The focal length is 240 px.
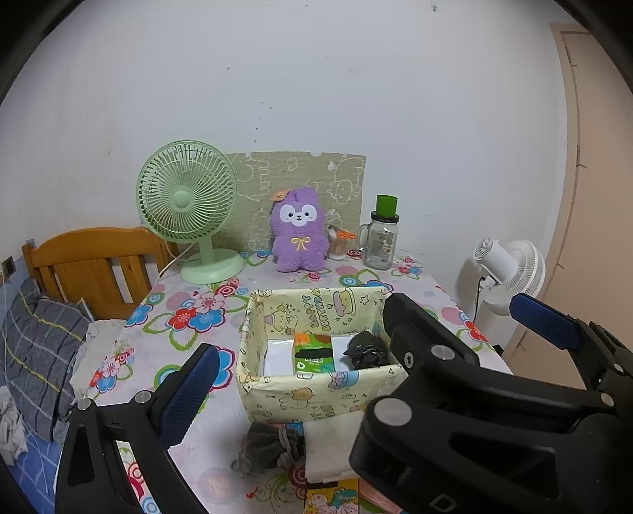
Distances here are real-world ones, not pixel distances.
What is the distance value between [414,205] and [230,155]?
56.2 centimetres

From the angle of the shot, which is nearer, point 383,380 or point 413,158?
point 383,380

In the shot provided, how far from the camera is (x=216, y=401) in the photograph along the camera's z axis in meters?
0.271

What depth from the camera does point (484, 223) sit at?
75.6cm

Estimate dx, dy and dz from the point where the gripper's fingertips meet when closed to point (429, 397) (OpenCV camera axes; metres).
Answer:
(0.028, -0.004, -0.078)

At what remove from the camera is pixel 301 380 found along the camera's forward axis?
0.668 feet

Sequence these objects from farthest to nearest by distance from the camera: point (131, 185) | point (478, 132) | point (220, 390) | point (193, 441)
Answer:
1. point (478, 132)
2. point (131, 185)
3. point (220, 390)
4. point (193, 441)

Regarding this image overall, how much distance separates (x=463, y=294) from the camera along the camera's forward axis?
89.9 centimetres

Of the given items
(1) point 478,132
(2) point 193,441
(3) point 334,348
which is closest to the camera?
(2) point 193,441

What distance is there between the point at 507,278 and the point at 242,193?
876mm

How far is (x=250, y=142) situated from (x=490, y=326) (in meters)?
1.375

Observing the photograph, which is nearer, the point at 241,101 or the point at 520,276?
the point at 241,101

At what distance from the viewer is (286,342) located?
0.362m

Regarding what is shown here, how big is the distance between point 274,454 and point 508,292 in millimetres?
802

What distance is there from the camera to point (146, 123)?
0.460 metres

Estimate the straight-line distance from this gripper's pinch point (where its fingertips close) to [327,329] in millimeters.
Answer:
238

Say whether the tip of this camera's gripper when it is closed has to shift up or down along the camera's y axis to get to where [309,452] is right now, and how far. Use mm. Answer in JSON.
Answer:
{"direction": "down", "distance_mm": 136}

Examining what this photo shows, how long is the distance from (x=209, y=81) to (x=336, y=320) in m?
0.673

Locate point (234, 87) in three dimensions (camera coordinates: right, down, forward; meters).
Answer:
(-0.222, -0.496, 0.470)

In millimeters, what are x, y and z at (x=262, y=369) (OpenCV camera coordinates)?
(-75, 125, 302)

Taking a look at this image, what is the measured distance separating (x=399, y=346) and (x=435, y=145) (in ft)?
2.485

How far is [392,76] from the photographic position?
19.51 inches

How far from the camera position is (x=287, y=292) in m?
0.332

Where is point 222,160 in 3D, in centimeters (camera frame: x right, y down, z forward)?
(-18.1, -21.9, 39.7)

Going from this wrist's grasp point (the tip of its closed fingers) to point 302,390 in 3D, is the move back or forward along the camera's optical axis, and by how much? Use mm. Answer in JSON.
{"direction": "forward", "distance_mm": 75}

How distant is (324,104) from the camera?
1.734 ft
